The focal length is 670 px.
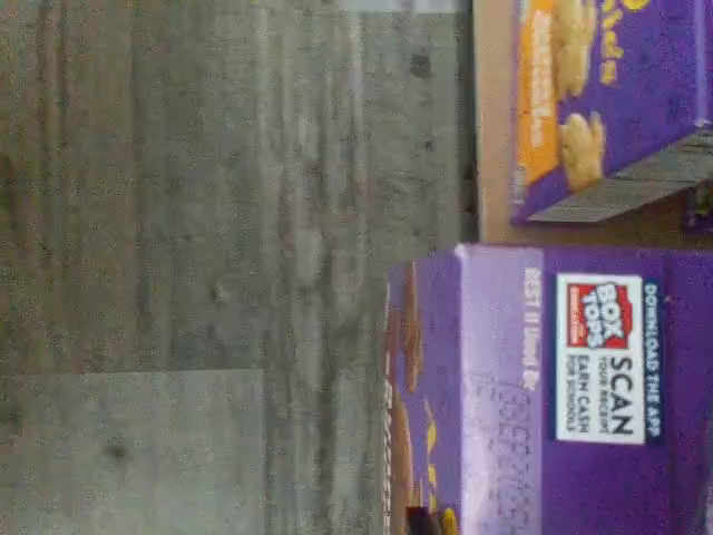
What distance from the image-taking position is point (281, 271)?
0.460m

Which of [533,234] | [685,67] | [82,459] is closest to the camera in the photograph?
[685,67]

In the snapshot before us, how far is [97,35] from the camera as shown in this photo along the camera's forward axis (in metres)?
0.459

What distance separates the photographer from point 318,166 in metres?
0.466

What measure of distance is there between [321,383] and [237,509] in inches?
3.87

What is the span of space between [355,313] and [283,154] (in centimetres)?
12.1

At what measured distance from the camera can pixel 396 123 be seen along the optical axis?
473mm

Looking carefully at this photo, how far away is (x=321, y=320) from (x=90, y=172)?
0.602 feet

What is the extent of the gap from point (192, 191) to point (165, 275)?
0.060m

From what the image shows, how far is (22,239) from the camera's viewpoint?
0.446 metres

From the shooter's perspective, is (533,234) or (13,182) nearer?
(533,234)

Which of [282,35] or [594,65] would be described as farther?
[282,35]

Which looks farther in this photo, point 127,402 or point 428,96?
point 428,96

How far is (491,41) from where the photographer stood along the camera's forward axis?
1.353 ft

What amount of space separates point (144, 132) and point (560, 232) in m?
0.282

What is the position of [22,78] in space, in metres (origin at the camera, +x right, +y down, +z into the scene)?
(-0.230, -0.135, 0.453)

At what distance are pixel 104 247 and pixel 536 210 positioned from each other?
0.925 feet

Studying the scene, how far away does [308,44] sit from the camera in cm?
47.1

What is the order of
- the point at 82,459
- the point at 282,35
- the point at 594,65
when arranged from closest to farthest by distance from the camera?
1. the point at 594,65
2. the point at 82,459
3. the point at 282,35

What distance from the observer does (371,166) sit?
47.0 centimetres

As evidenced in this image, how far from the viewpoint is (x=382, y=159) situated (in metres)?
0.471

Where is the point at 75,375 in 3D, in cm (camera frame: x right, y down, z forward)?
(-19.1, 6.3, 44.4)

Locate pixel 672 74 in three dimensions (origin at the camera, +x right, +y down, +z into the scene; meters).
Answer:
(0.100, -0.067, 0.220)
